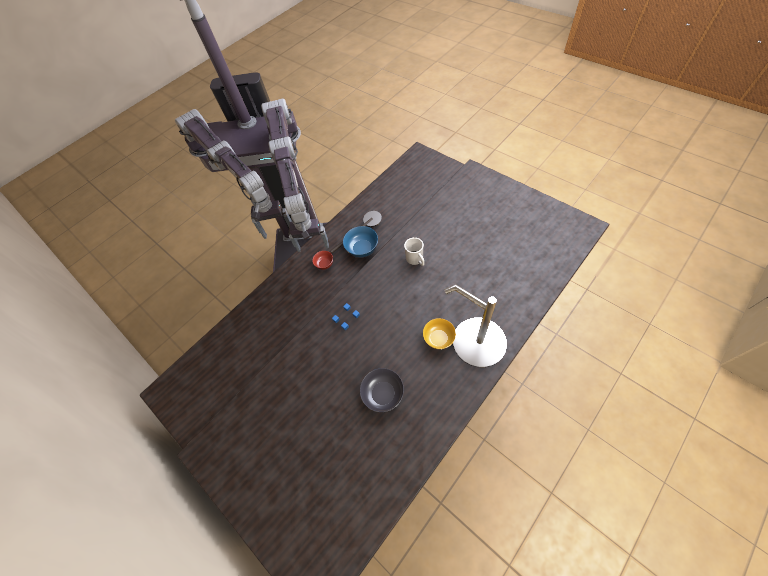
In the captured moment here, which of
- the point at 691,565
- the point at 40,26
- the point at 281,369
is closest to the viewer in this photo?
the point at 281,369

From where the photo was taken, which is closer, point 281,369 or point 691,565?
point 281,369

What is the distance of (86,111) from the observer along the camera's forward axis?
3.82 meters

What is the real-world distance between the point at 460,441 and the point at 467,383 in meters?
0.89

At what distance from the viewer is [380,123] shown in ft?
11.64

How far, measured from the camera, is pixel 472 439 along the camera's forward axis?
211.6 cm

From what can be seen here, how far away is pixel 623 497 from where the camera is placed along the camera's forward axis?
191.3cm

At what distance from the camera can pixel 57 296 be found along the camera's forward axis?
2206 millimetres

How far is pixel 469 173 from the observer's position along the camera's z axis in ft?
6.26

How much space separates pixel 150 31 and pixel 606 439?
525.7 cm

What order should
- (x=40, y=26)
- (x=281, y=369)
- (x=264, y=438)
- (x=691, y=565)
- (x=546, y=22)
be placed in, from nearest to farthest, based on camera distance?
(x=264, y=438) → (x=281, y=369) → (x=691, y=565) → (x=40, y=26) → (x=546, y=22)

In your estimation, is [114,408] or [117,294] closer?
[114,408]

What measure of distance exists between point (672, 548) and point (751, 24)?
359.2 centimetres

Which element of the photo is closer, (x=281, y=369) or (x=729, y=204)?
(x=281, y=369)

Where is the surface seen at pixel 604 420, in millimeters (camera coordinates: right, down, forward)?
(1211, 728, 2099)

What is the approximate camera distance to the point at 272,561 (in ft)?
3.85

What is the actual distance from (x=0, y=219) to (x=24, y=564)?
118.96 inches

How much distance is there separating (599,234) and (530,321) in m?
0.54

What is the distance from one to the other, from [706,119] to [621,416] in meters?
2.72

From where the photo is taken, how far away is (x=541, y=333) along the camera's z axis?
7.817ft

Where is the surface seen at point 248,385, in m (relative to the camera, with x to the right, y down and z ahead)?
(-0.520, 0.374, 1.466)

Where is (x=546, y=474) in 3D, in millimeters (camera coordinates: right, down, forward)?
(849, 974, 1997)

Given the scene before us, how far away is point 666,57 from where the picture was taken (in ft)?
10.78
